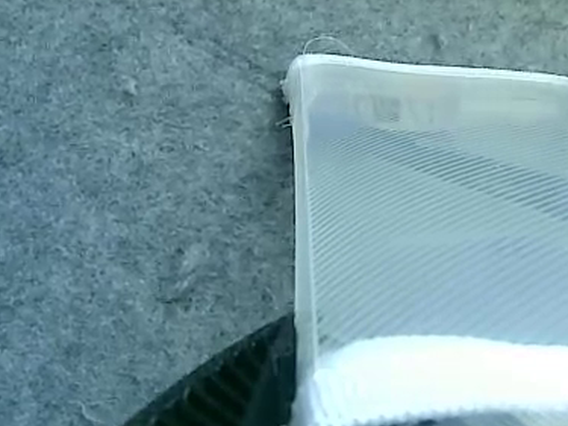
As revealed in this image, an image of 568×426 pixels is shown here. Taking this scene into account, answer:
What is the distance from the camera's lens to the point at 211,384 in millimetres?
117

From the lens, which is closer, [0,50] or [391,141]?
[391,141]

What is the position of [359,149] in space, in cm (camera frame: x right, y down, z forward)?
(2.9, -2.4, 26.0)

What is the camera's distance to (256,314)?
0.273 meters

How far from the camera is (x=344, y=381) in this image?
10.7 centimetres

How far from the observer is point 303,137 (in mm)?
262

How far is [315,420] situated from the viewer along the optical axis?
10.1 cm

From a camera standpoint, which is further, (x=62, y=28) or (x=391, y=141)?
(x=62, y=28)

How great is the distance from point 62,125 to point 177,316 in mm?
91

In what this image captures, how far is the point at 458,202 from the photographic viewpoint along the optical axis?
9.65 inches

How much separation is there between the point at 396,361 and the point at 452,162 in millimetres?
161

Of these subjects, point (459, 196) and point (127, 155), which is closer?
point (459, 196)

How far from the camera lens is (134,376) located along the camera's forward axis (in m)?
0.272

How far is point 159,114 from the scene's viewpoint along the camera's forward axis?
28.5 cm

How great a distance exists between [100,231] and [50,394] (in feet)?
0.220

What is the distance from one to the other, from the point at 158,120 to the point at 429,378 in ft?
0.669

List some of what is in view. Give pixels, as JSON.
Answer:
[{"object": "white mesh pouch", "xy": [485, 237]}]

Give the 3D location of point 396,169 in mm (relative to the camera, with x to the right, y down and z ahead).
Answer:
(42, -17, 256)
